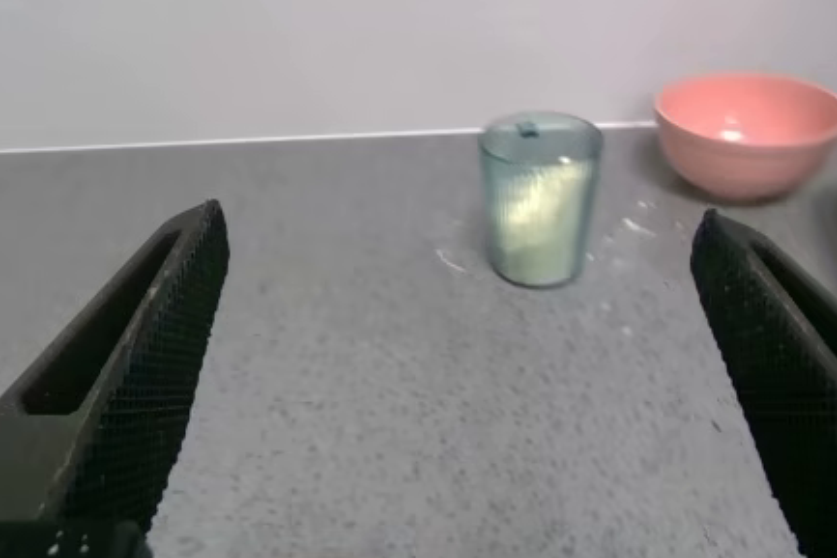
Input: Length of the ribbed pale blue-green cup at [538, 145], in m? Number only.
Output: 0.132
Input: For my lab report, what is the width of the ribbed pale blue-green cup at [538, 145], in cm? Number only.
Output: 7.3
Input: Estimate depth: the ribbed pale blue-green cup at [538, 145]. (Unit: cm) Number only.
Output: 47.8
